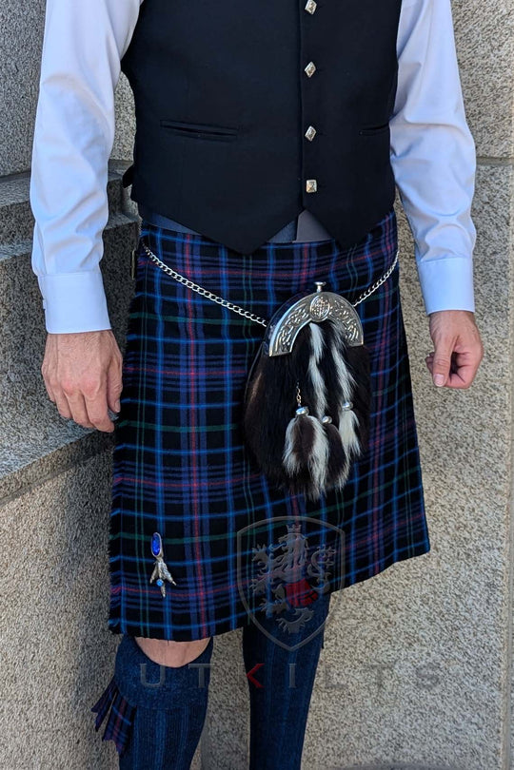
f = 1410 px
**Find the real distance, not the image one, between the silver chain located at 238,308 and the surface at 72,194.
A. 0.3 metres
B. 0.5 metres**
A.

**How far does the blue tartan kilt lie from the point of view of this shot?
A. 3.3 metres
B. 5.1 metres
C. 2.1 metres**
C.

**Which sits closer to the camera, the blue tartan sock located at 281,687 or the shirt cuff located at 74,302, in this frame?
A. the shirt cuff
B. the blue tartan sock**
A.

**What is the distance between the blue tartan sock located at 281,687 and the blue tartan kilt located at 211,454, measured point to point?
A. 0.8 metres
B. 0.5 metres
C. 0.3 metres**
B.

